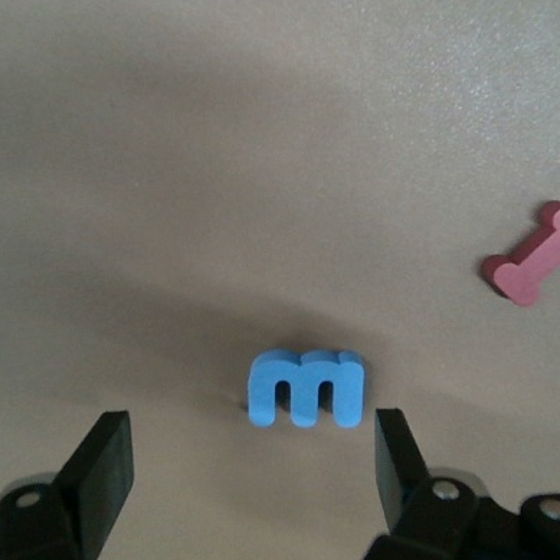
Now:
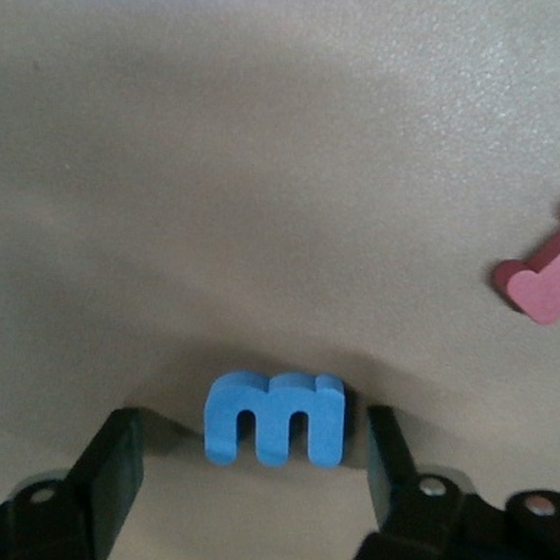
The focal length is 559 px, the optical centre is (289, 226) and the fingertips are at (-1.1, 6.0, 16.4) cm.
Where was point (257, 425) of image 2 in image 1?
[292, 393]
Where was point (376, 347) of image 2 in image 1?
[388, 327]
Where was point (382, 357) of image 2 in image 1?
[392, 336]
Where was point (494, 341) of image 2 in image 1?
[484, 321]
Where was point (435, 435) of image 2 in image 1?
[437, 401]
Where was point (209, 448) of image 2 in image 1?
[252, 412]
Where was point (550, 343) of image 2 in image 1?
[530, 322]
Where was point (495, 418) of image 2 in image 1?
[486, 385]
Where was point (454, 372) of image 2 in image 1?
[451, 347]
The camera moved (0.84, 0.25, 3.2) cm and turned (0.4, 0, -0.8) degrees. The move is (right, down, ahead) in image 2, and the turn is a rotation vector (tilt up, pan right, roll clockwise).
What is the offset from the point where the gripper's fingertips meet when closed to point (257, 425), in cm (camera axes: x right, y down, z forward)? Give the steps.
Same point in image 1: (292, 393)
Lens distortion: small
With the camera's turn undone = (292, 393) rotated by (-0.4, 0, 0.8) degrees = (290, 397)
Parallax in x = 290 - 257 = 33 px
Pixels from centre = 290 - 289 = 1 px
Depth = (focal length * move right - pixels from centre * move ahead) / parallax = (559 * 0.84 - 1 * 3.2) / 33 = (469.56 - 3.2) / 33 = 466.36 / 33 = 14.1 cm
Right of the camera = (x - centre x) * depth / focal length = (257 - 289) * 14.1 / 559 = -0.8 cm
Down from the camera = (y - centre y) * depth / focal length = (425 - 226) * 14.1 / 559 = 5.0 cm
Offset = (right, down, depth) - fingertips = (-0.8, 5.0, 14.1) - (-1.1, 6.0, 16.4) = (0.3, -1.0, -2.3) cm
Is that point where the fingertips would close? maybe
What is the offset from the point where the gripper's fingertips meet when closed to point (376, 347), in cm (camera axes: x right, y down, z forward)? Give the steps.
Same point in image 1: (388, 327)
Lens distortion: small, but the parallax is too slight for a reliable depth
Depth: about 14.5 cm
Right of the camera = (x - centre x) * depth / focal length = (376 - 289) * 14.5 / 559 = 2.3 cm
Down from the camera = (y - centre y) * depth / focal length = (347 - 226) * 14.5 / 559 = 3.1 cm
Offset = (right, down, depth) - fingertips = (2.3, 3.1, 14.5) - (-1.1, 6.0, 16.4) = (3.4, -2.9, -1.9) cm
Is that point where the fingertips would close? no
